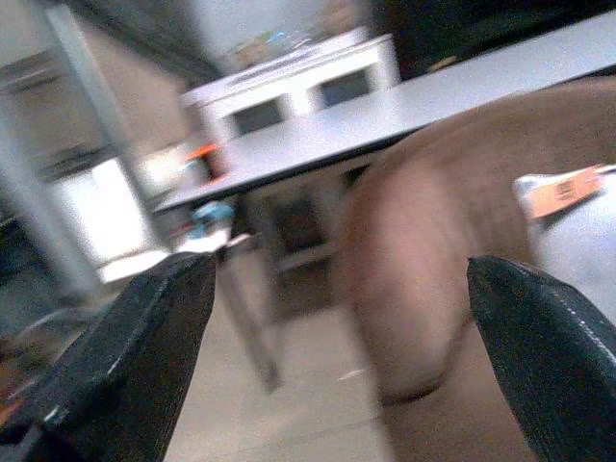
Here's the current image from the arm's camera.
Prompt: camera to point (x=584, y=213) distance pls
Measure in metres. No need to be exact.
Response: 0.30 metres

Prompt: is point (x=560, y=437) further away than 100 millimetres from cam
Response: No

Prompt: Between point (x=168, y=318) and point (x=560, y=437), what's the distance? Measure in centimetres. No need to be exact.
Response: 7 centimetres

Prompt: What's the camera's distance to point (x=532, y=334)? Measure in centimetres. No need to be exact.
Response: 7 centimetres

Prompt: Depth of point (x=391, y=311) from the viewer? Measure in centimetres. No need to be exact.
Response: 57 centimetres

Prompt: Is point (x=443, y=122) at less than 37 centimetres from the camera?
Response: No

